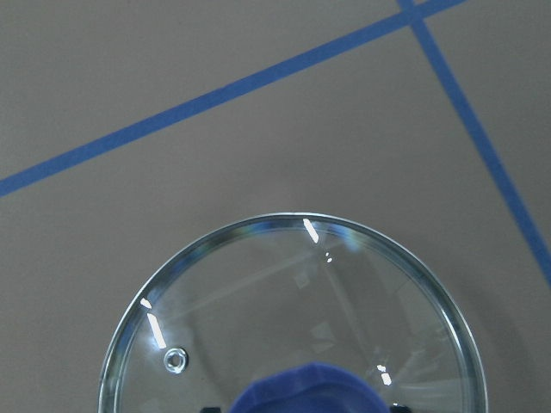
Distance, the spot at x=365, y=126 to the brown table at x=130, y=51?

15.8 cm

Distance of the brown table at x=130, y=51 from the lens?

25.7 cm

So how far away from us is the spot at x=162, y=127 in this picture?

25.2 cm

What is the depth value of the spot at x=365, y=126?

25.4 cm

How far off is the spot at x=14, y=282 from the spot at x=154, y=188?

10.1 cm

